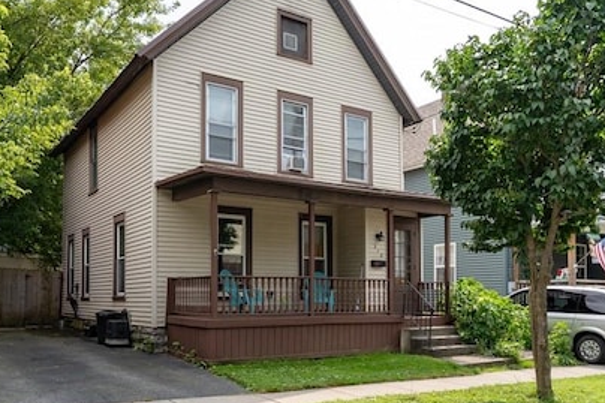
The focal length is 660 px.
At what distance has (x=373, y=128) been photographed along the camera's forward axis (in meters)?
16.5

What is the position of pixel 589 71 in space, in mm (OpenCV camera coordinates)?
(3590, -1630, 8119)

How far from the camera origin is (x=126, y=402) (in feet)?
28.1

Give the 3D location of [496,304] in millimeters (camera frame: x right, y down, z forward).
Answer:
(4168, 2219, 13967)

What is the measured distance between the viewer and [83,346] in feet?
46.2

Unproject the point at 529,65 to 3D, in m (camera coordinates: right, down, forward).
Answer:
(2.78, -1.67, 7.98)

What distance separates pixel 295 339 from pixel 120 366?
3208 millimetres

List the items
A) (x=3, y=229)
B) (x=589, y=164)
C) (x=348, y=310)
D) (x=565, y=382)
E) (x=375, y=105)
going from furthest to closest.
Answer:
(x=3, y=229)
(x=375, y=105)
(x=348, y=310)
(x=565, y=382)
(x=589, y=164)

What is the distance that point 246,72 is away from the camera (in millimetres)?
14712

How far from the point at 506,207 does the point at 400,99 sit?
8.95m

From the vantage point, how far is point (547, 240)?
28.3 feet

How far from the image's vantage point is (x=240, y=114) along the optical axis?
1441 cm

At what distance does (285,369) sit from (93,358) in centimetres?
372

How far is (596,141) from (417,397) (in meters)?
4.08

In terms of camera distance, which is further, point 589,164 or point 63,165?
point 63,165

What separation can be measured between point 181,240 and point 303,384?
5090 mm

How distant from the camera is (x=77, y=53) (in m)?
23.3

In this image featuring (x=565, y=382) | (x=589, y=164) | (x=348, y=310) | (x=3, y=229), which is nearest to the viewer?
(x=589, y=164)

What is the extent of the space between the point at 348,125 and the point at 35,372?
352 inches

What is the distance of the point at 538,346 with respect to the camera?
8.71 metres

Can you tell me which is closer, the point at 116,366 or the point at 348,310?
the point at 116,366

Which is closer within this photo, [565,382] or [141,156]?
[565,382]

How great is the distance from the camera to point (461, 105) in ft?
28.3
